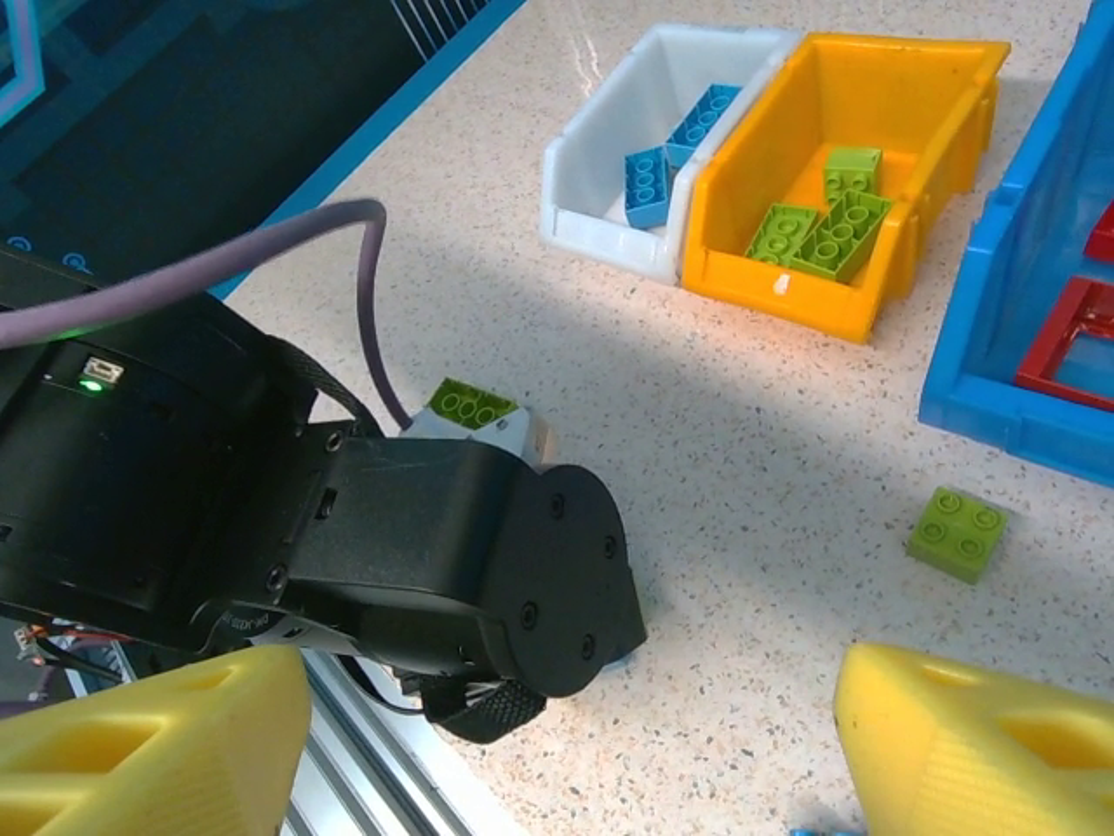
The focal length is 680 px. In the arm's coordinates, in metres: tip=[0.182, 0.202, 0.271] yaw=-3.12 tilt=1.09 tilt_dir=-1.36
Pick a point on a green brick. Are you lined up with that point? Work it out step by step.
Green brick: at (954, 532)
Going straight down, the gripper lands at: (773, 819)
Offset right in the image ≈ 0.102 m
Offset up in the image ≈ 0.110 m
Image right, in the arm's axes = (cos(yaw), sin(yaw)) = (cos(-3.12), sin(-3.12)) = (-1.000, -0.022)
Image up, in the arm's axes = (-sin(yaw), cos(yaw)) = (0.022, -1.000)
Move = offset right × image right + offset up × image up = 0.102 × (-1.000, -0.022) + 0.110 × (0.022, -1.000) = (-0.100, -0.112) m
Goal = tip + move = (0.182, 0.202) + (-0.100, -0.112) = (0.082, 0.090) m
Length of the move = √((-0.100)² + (-0.112)²) = 0.150 m
Lined up (within 0.02 m)? 0.150 ≥ 0.02, so no
